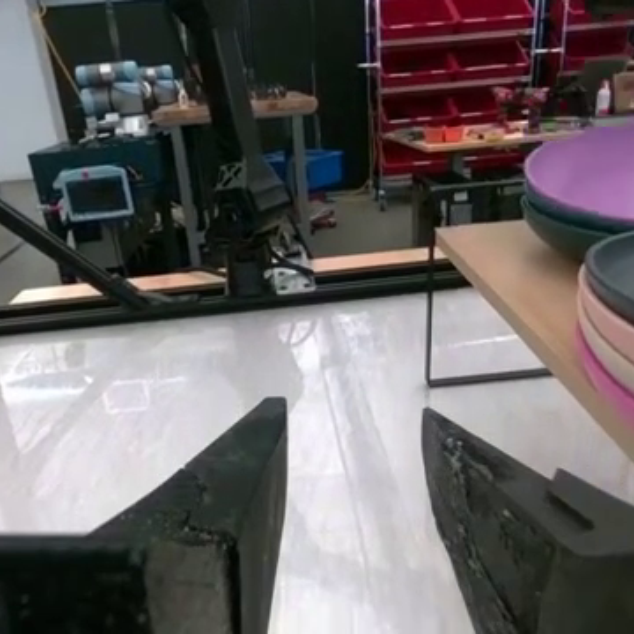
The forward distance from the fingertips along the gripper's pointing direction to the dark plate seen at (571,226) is 214 mm.
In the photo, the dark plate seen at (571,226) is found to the right of the gripper.
